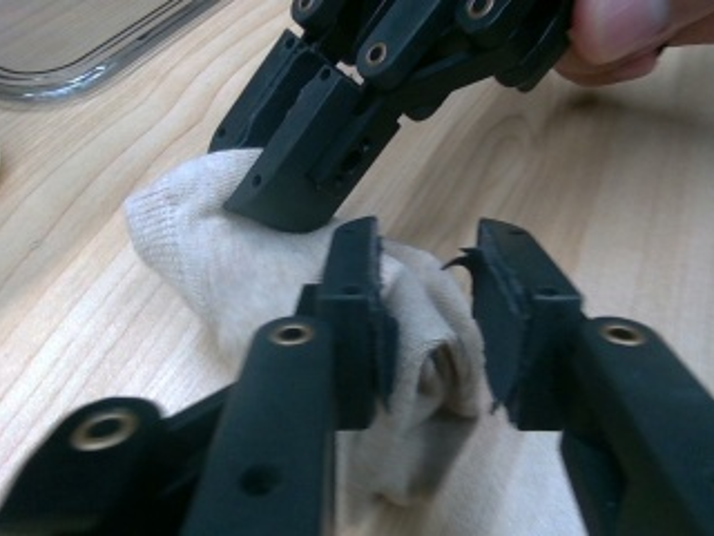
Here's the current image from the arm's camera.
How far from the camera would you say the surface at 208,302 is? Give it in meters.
The camera is 0.104 meters from the surface at 208,302.
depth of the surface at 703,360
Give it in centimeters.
Roughly 12.6 centimeters.
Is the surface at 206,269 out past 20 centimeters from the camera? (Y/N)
N.
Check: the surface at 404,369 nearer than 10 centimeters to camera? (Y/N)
Y.
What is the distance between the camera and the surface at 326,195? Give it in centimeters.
The surface at 326,195 sits about 11.7 centimeters away.
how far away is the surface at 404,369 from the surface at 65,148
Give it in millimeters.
It comes to 165 millimeters.
